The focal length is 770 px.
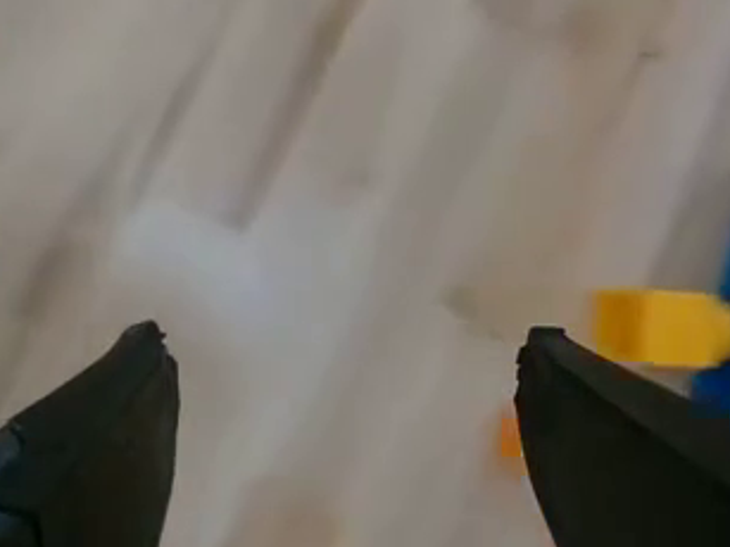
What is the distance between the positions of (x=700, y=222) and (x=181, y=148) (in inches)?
9.66

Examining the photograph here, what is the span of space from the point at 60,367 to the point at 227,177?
94 millimetres

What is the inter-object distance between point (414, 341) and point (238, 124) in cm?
11.4

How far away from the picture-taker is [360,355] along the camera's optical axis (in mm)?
315

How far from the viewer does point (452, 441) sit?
33.0cm

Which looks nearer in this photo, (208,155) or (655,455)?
(655,455)

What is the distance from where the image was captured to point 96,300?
0.277 m

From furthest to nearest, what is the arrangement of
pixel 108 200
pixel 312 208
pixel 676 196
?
pixel 676 196, pixel 312 208, pixel 108 200

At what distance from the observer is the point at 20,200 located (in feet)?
0.874

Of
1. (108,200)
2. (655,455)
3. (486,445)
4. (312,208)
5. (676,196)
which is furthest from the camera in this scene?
(676,196)

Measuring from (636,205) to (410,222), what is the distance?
4.47 inches

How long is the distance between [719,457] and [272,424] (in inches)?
9.54

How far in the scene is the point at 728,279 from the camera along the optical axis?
0.381 meters

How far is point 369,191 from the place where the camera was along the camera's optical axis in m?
0.317

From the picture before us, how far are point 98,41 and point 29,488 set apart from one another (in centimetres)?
25.1

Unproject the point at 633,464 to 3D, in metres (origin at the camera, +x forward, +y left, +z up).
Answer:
(0.080, -0.026, -0.019)

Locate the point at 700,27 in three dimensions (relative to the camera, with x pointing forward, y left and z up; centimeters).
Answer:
(38.2, -16.0, 11.9)

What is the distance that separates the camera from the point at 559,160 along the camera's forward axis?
1.152ft

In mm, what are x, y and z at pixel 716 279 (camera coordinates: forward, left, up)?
(383, -164, -2)

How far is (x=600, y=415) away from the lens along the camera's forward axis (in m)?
0.085

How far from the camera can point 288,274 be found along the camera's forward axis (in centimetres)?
30.4

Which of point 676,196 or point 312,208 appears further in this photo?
point 676,196

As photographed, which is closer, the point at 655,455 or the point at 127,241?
the point at 655,455
